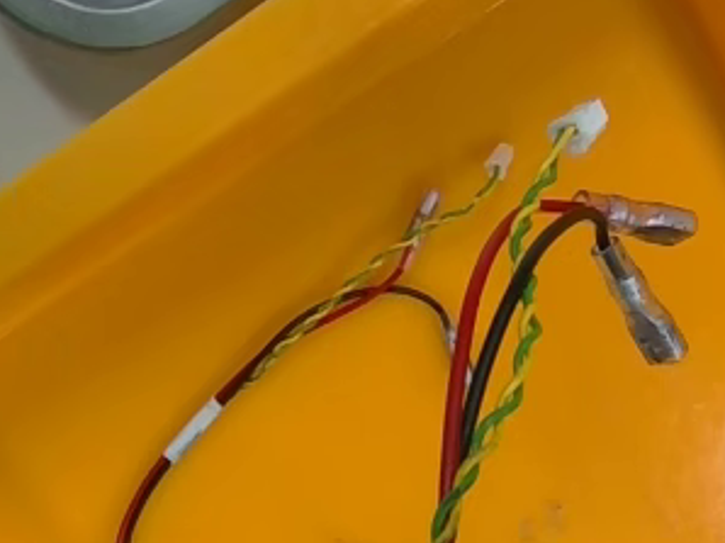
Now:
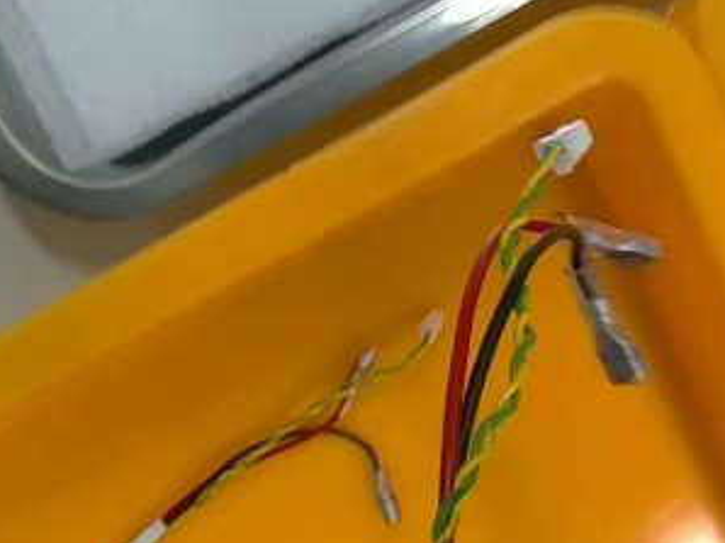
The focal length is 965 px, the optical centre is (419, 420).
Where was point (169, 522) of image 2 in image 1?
[223, 401]
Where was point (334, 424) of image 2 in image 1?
[397, 281]
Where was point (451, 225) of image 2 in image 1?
[516, 40]
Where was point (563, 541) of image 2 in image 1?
[659, 400]
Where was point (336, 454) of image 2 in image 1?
[402, 313]
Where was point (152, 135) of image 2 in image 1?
out of view
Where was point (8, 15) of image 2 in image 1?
out of view
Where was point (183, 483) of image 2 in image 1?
[236, 357]
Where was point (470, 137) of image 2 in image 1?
out of view
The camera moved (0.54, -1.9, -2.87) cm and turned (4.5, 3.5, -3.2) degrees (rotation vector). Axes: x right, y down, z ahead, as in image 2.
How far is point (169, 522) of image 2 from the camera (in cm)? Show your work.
Match in image 1: (223, 401)
Lens distortion: small
Without the rotation = (223, 401) rotated by (-4.5, -3.5, 3.2) degrees = (160, 464)
Parallax in y = 464 - 522 = -58 px
Pixels from centre = 464 - 420 = 44 px
Depth = (focal length * move down - pixels from centre * move ahead) / parallax = (965 * (-1.9) - 44 * (-2.87)) / (-58) = (-1833.5 - (-126.28)) / (-58) = -1707.22 / (-58) = 29.4 cm
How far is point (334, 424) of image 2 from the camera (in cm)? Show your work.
Match in image 1: (397, 281)
Lens distortion: small
Without the rotation = (397, 281) rotated by (-4.5, -3.5, 3.2) degrees = (344, 355)
Parallax in y = 355 - 424 = -69 px
Pixels from centre = 355 - 420 = -65 px
Depth = (focal length * move down - pixels from centre * move ahead) / parallax = (965 * (-1.9) - (-65) * (-2.87)) / (-69) = (-1833.5 - 186.55) / (-69) = -2020.05 / (-69) = 29.3 cm
